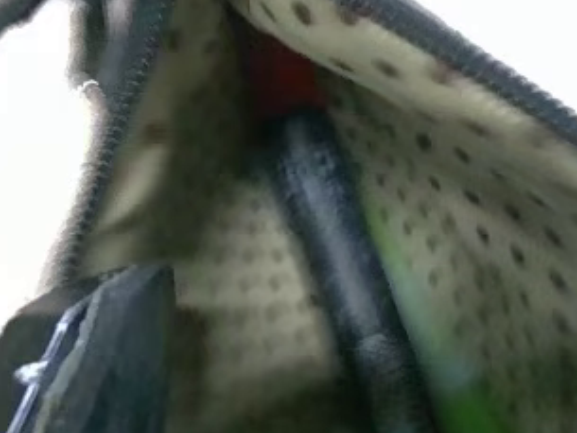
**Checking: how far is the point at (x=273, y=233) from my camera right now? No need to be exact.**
roughly 17 centimetres

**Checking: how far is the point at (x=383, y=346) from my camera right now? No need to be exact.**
roughly 18 centimetres

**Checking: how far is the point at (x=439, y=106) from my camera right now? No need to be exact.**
roughly 9 centimetres

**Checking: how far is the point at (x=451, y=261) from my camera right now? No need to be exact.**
roughly 16 centimetres

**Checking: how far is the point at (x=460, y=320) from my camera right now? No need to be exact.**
roughly 17 centimetres

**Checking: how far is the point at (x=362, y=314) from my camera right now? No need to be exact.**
roughly 18 centimetres

